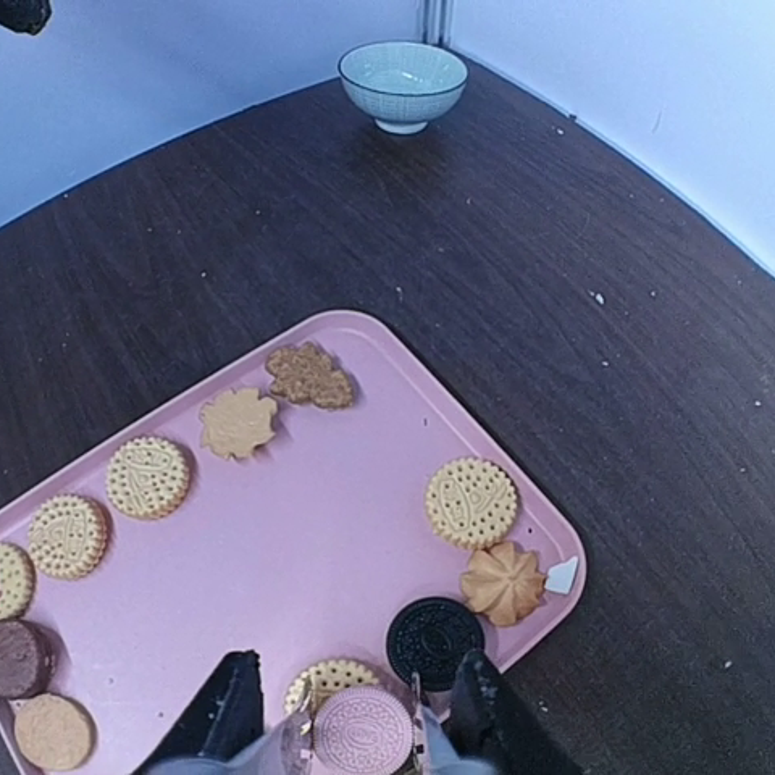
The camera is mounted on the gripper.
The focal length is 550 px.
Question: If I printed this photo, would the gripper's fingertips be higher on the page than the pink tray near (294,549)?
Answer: no

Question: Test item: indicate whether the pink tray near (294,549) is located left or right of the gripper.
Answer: left

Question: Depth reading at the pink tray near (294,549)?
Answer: 267mm

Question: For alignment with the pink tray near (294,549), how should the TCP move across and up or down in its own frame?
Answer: left 29mm, down 97mm

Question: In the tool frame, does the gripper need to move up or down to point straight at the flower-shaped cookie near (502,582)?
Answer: down

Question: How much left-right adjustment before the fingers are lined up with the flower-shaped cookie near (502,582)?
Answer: right 73mm

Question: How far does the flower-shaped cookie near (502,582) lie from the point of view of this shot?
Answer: 245mm

